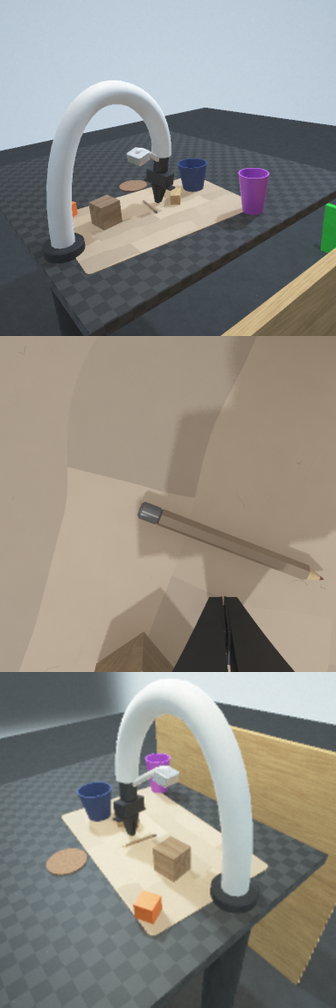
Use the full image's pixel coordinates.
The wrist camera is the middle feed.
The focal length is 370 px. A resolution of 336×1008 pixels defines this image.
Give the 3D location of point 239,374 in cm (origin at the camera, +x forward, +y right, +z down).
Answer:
(14.8, 2.9, -5.3)

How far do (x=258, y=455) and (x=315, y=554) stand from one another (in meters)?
0.054

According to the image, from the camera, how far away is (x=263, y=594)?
0.563 ft

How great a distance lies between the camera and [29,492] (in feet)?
0.512

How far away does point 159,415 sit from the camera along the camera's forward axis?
5.93 inches

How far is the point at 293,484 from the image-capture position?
160mm

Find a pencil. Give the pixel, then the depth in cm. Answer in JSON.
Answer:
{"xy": [225, 541], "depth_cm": 15.7}

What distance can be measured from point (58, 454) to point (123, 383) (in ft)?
0.126

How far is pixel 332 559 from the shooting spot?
0.169m

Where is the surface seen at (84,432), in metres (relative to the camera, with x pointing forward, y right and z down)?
(0.151, -0.033, -0.029)

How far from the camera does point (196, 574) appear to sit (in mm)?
168

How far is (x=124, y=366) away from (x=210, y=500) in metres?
0.064

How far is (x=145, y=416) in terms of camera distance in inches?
5.92

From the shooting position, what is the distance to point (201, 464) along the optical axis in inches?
6.14
